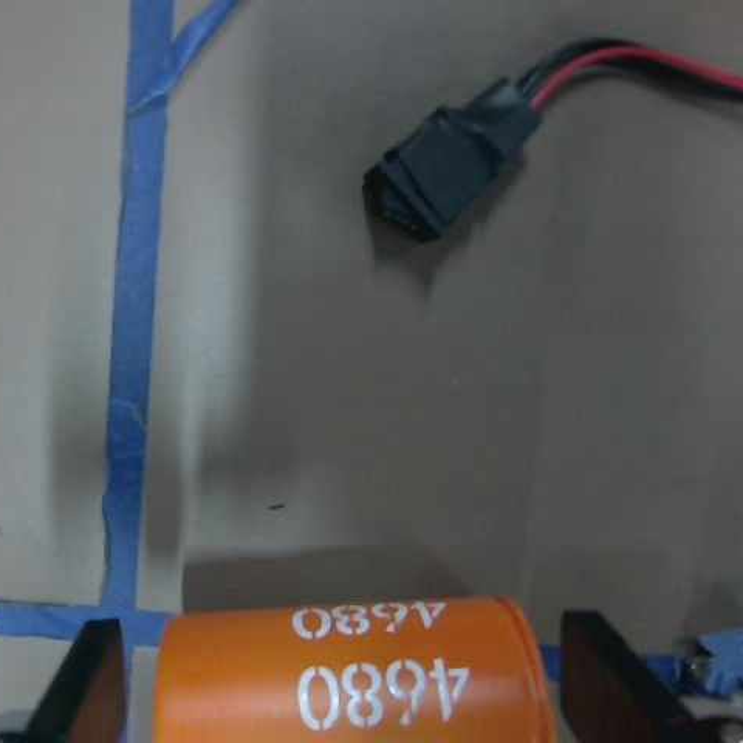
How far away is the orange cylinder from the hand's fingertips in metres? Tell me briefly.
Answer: Distance from the fingertips to the orange cylinder: 0.009 m.
